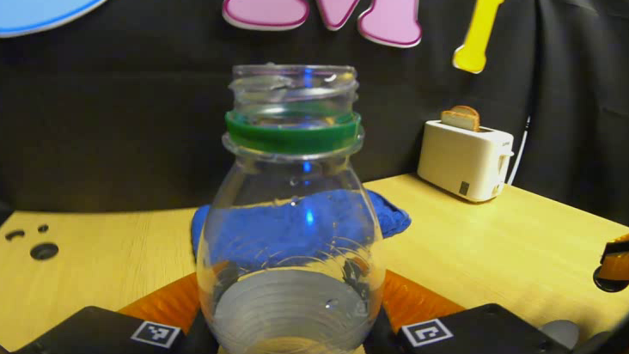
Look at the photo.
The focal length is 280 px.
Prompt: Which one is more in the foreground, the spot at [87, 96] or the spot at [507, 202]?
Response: Looks like the spot at [87, 96].

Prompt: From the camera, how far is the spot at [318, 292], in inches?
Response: That's 3.3 inches.

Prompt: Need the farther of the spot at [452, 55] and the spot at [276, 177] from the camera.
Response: Probably the spot at [452, 55].

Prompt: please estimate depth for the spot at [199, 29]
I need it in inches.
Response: I'd say 10.0 inches.

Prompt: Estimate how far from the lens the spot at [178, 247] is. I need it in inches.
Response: Looks like 12.5 inches.

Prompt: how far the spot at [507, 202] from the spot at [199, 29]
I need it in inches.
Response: roughly 24.4 inches

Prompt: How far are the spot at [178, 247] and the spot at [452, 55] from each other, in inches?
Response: 23.1 inches or so.

